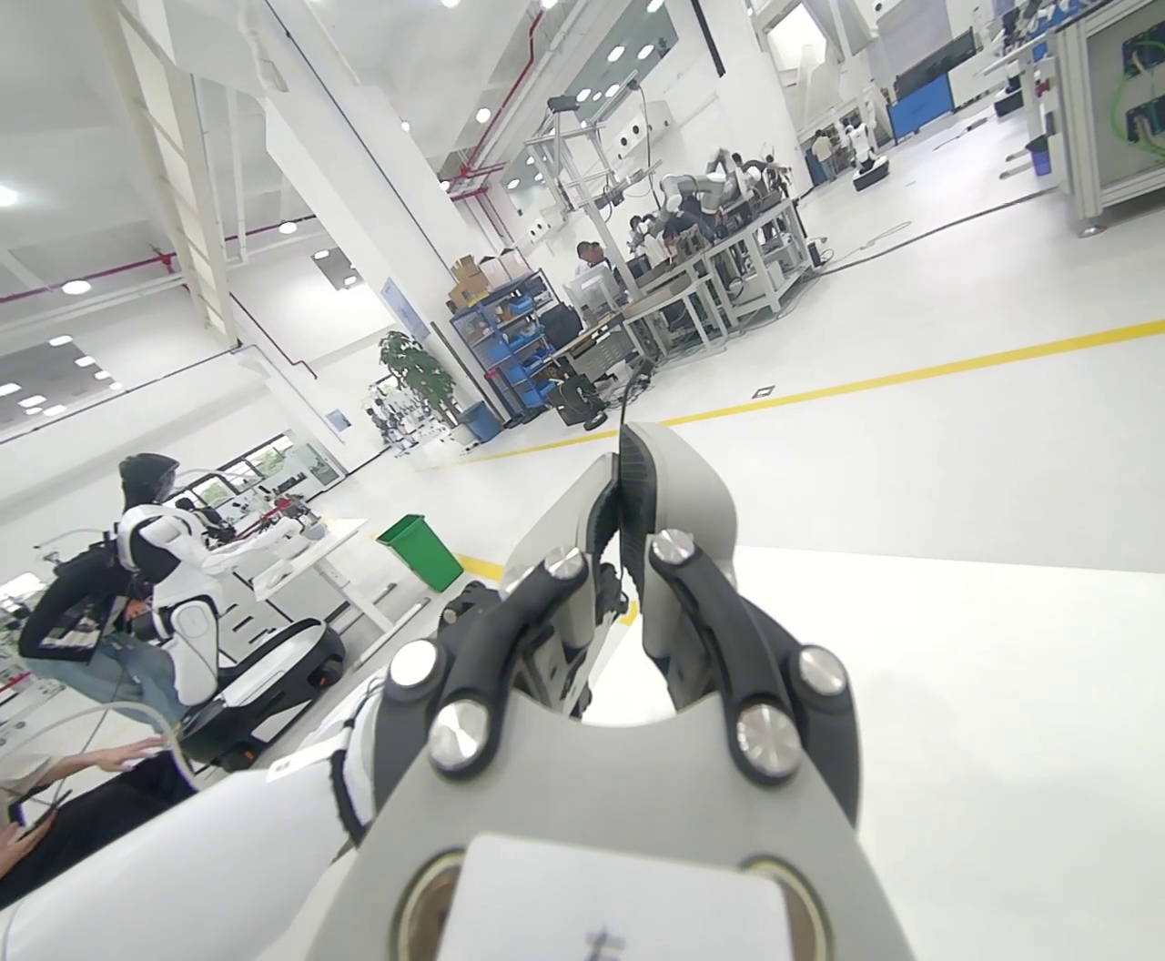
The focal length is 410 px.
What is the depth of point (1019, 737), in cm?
26.9
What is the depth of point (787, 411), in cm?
222.4
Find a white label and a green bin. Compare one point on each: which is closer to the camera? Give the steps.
White label: at (528, 899), depth ≈ 4.6 cm
Green bin: at (414, 541), depth ≈ 238.4 cm
Compare the depths: 4.6 < 238.4
Answer: white label
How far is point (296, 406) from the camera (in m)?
6.751
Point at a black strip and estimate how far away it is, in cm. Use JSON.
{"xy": [714, 41], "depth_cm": 528.9}
